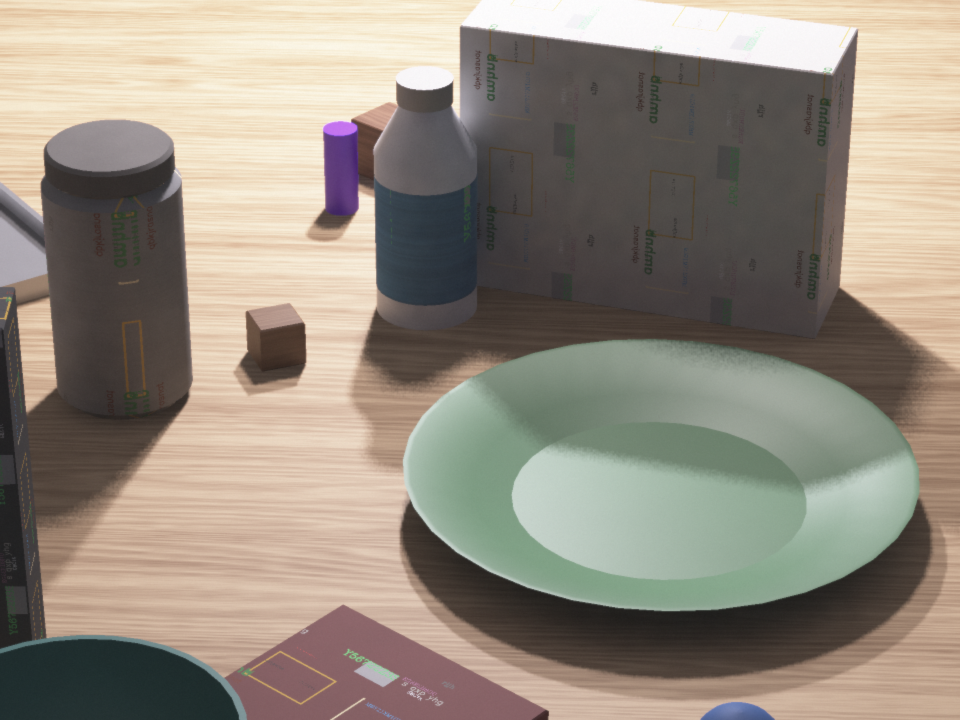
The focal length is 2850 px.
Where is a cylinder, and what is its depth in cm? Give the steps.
Pixel: (341, 168)
Edge pixels: (339, 121), (342, 215)
Size in pixels = sqrt((342 - 339)^2 + (215 - 121)^2) = 94 px
Real size: about 5.5 cm
Distance = focal length * real size / size in pixels = 2850 * 5.5 / 94 = 166.8 cm
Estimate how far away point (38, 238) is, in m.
1.613
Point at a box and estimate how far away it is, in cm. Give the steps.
Pixel: (660, 157)
Edge pixels: (472, 138), (846, 184)
Size in pixels = sqrt((846 - 472)^2 + (184 - 138)^2) = 377 px
Real size: about 20.1 cm
Distance = focal length * real size / size in pixels = 2850 * 20.1 / 377 = 151.9 cm
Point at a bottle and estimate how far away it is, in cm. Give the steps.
Pixel: (425, 207)
Edge pixels: (425, 66), (425, 329)
Size in pixels = 329 - 66 = 263 px
Real size: about 14.1 cm
Distance = focal length * real size / size in pixels = 2850 * 14.1 / 263 = 152.8 cm
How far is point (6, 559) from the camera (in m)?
1.200
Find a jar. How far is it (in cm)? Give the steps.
Pixel: (116, 268)
Edge pixels: (107, 120), (124, 419)
Size in pixels = sqrt((124 - 107)^2 + (419 - 120)^2) = 299 px
Real size: about 15.0 cm
Distance = focal length * real size / size in pixels = 2850 * 15.0 / 299 = 143.0 cm
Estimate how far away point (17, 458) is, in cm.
118.2
